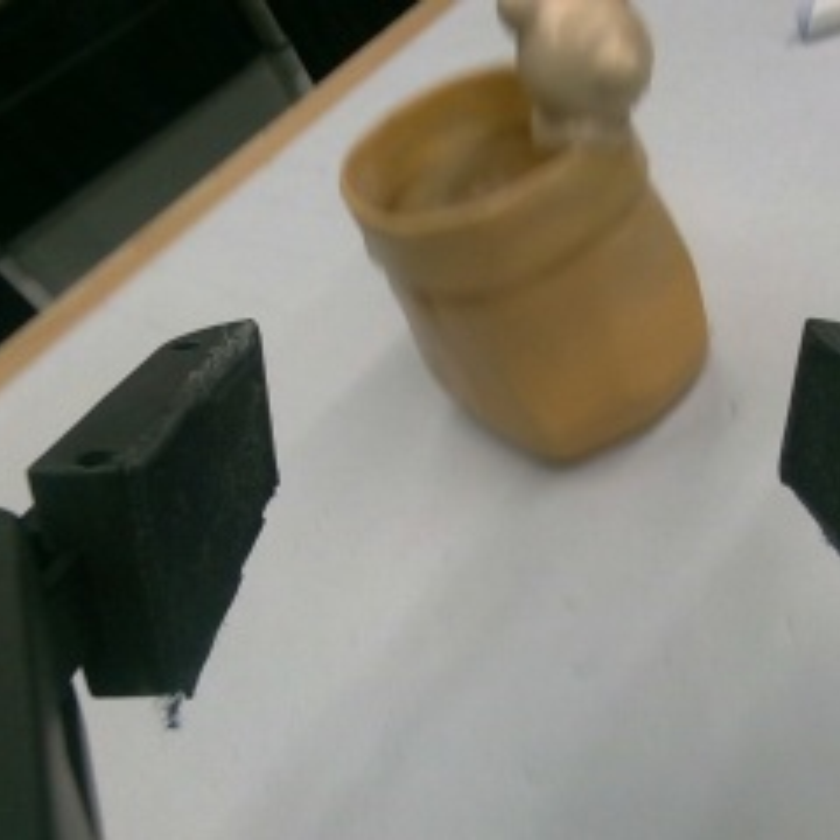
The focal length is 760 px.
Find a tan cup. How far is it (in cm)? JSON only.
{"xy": [523, 236], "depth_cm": 15.9}
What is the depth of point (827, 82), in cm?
28.1
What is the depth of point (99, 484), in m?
0.072
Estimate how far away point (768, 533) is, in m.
0.172
